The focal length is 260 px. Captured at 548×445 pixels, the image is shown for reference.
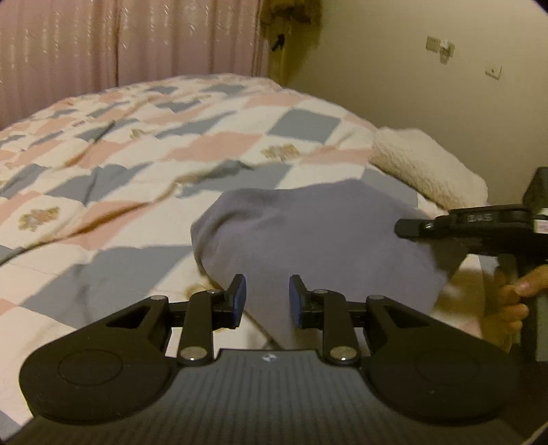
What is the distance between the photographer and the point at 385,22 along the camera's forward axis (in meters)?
1.10

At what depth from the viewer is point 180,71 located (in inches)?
57.62

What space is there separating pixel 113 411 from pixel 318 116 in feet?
2.19

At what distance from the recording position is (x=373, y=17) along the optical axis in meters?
1.15

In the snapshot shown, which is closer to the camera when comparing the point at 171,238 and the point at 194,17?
the point at 171,238

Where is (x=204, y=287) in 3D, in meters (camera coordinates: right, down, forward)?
(-0.059, 0.063, 0.224)

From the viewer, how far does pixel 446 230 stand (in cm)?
19.9

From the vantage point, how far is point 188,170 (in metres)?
0.40

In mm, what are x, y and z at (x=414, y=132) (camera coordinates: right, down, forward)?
(368, -215, 548)

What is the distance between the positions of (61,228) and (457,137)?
156.4cm

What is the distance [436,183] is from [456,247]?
0.26 m

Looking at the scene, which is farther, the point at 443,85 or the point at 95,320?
the point at 443,85

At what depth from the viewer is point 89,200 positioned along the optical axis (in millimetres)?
333

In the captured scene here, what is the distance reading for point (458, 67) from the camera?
2.870 feet

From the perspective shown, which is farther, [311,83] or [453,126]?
[311,83]

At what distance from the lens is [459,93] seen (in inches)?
36.82

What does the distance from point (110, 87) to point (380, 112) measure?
5.687 ft
